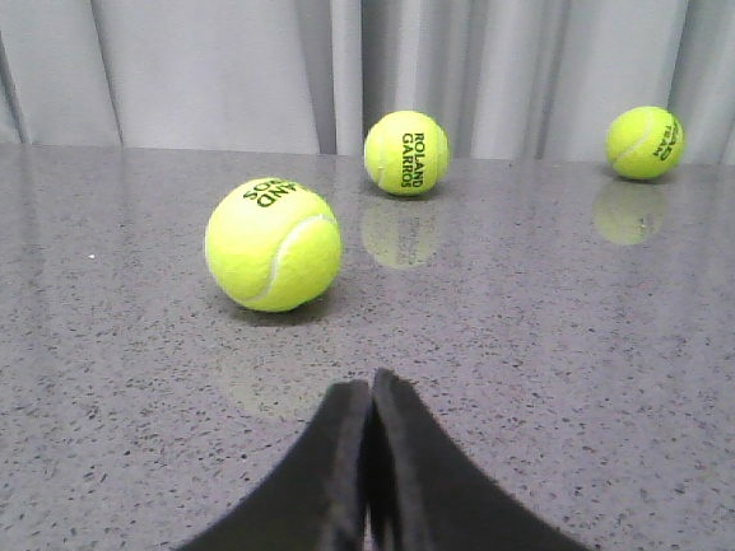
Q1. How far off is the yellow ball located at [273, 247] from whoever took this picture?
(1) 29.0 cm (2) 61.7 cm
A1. 1

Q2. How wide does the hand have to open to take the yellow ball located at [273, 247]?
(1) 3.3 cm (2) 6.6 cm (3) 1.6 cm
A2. 2

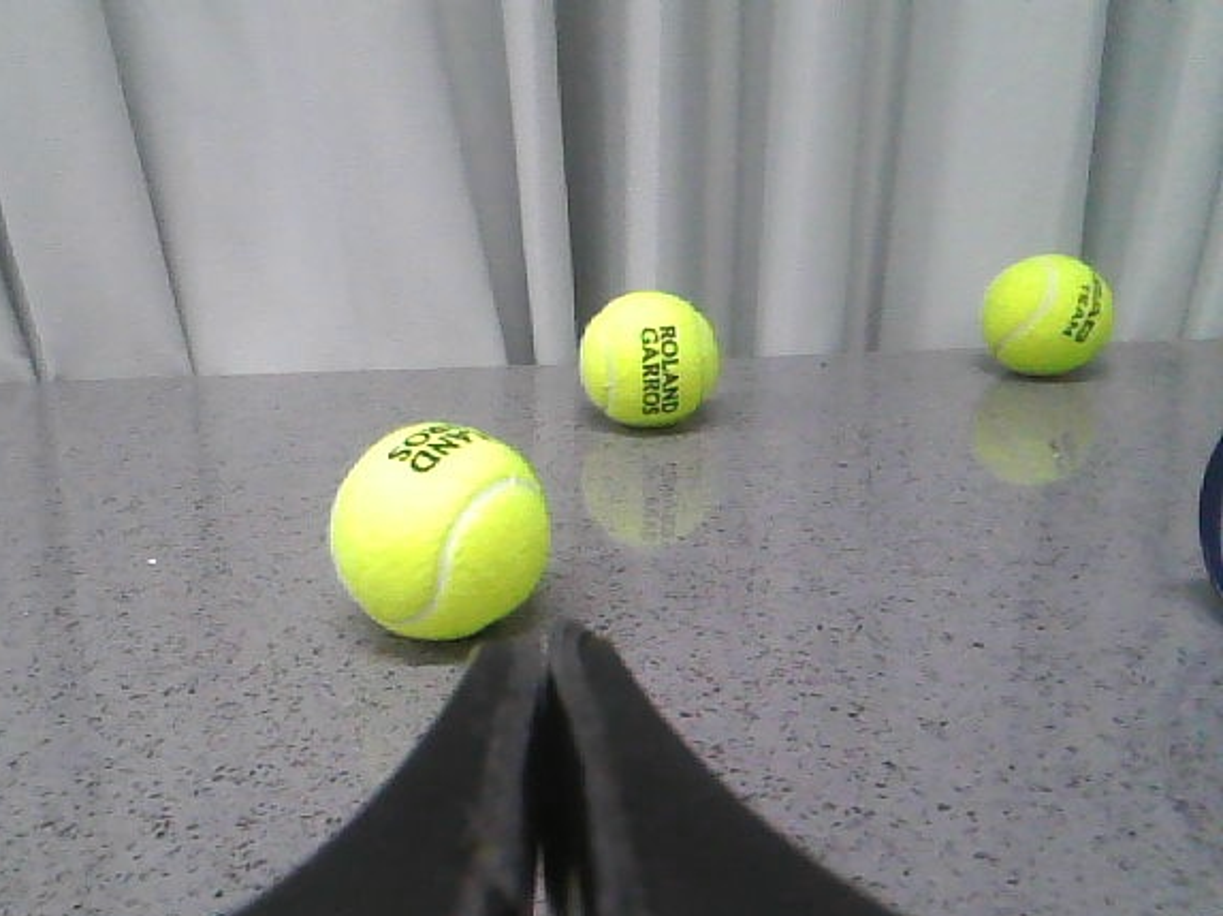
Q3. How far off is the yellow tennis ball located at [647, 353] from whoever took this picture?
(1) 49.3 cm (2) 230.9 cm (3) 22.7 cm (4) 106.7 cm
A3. 1

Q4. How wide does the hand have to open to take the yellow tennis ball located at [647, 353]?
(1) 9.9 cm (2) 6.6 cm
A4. 2

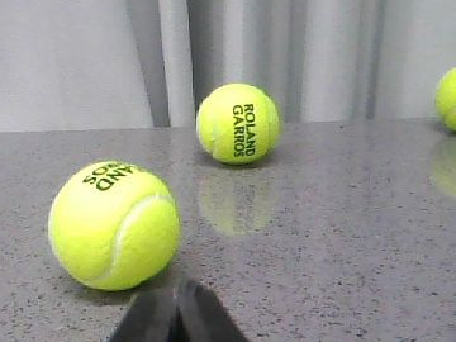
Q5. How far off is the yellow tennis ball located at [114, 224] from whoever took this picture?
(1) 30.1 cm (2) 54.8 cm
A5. 1

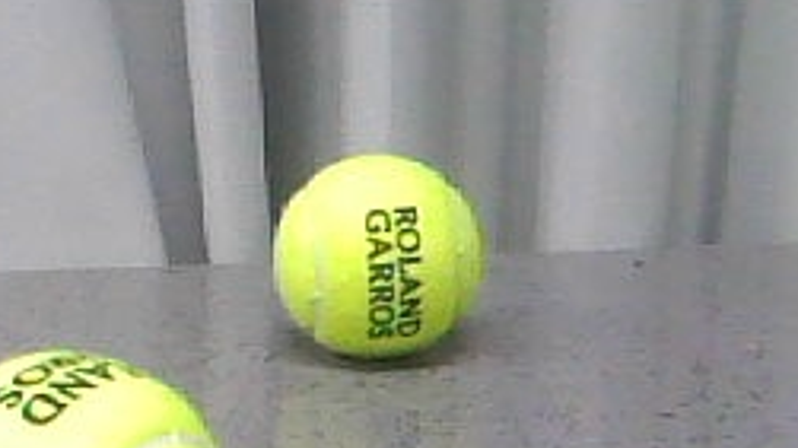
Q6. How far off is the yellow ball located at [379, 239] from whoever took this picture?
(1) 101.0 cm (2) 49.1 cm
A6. 2

